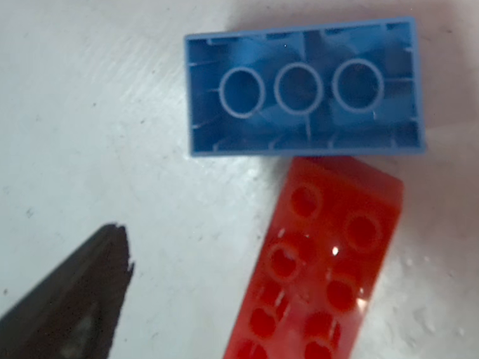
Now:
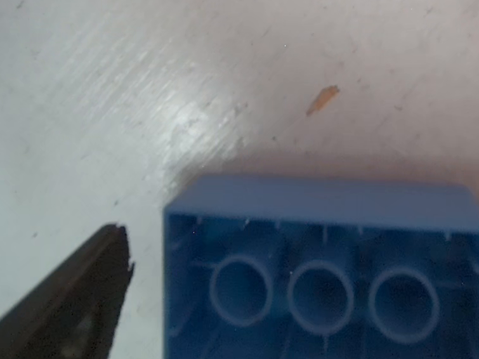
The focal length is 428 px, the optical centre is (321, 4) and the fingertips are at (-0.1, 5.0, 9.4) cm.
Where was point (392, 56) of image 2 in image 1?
out of view
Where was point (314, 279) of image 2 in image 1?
[294, 78]
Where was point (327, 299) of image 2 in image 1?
[304, 92]
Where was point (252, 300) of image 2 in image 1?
[250, 99]
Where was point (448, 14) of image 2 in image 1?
out of view
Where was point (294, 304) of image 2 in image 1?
[279, 95]
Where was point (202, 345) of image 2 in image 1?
[217, 138]
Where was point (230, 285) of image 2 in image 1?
[234, 90]
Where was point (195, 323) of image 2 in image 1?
[210, 120]
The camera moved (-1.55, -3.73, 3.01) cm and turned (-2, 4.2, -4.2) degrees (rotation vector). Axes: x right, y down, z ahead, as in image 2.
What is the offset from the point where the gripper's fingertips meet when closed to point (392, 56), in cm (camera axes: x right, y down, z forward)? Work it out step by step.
In image 1: out of view, so can't triangulate
Estimated depth ~ 10.4 cm
Right of the camera = (x - centre x) * depth / focal length = (392 - 321) * 10.4 / 428 = 1.7 cm
Down from the camera = (y - centre y) * depth / focal length = (56 - 4) * 10.4 / 428 = 1.3 cm
From the fingertips = (right, down, depth) - fingertips = (1.7, 1.3, 10.4) - (-0.1, 5.0, 9.4) = (1.8, -3.7, 1.0) cm
Between the fingers? no
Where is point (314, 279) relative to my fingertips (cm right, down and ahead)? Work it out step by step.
In image 1: (294, 78)
Lens distortion: small
Without the rotation = (294, 78) rotated by (2, -4.2, 4.2) degrees = (258, 60)
Disparity in y = 60 - 279 = -219 px
Pixels from centre = 60 - 4 = 56 px
Depth = (focal length * move down - pixels from centre * move ahead) / disparity = (428 * (-3.73) - 56 * 3.01) / (-219) = (-1596.44 - 168.56) / (-219) = -1765 / (-219) = 8.1 cm
Right of the camera ~ -0.1 cm
Down from the camera ~ 4.9 cm
From the fingertips = (right, down, depth) - fingertips = (-0.1, 4.9, 8.1) - (-0.1, 5.0, 9.4) = (0.0, -0.1, -1.3) cm
Between the fingers? yes
